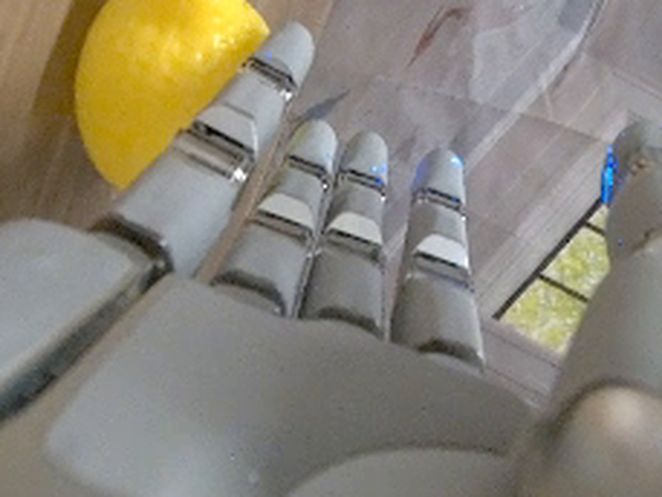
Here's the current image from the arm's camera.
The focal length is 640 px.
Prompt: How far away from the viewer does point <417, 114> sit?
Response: 50.7 centimetres, roughly.

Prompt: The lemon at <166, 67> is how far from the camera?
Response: The depth is 16.8 centimetres.

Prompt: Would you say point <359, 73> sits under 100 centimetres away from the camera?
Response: Yes.

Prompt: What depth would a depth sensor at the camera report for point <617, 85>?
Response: Looks like 47.8 centimetres.

